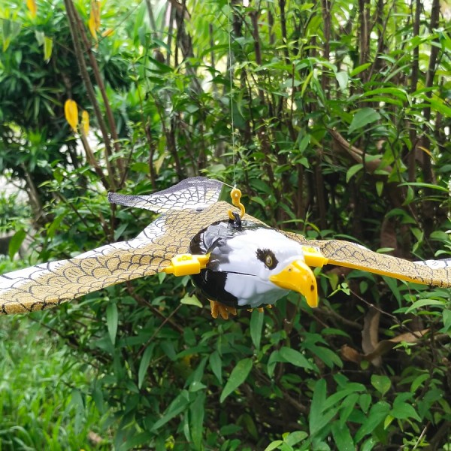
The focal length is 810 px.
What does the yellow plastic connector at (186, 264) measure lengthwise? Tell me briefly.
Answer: It comes to about 34 mm.
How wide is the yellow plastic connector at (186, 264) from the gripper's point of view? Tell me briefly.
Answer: The yellow plastic connector at (186, 264): about 15 mm.
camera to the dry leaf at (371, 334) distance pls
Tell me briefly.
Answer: 901 mm or so.
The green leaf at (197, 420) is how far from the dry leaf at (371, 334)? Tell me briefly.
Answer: They're about 216 mm apart.
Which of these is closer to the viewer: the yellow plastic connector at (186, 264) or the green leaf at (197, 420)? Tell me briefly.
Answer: The yellow plastic connector is nearer the lens.
